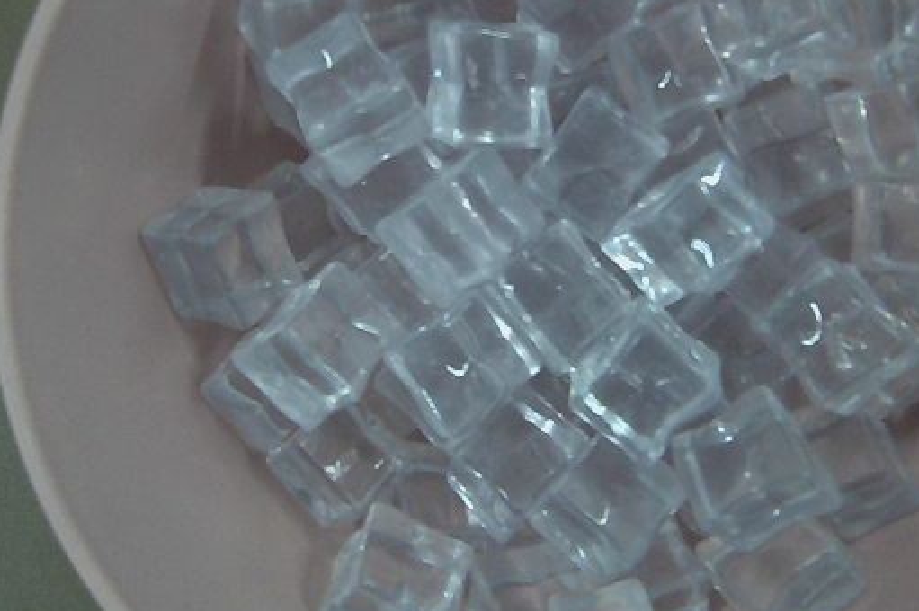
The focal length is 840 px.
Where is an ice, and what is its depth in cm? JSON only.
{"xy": [220, 252], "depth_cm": 16.9}
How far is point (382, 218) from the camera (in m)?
0.17
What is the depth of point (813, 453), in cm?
16.9
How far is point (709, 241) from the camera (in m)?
0.16
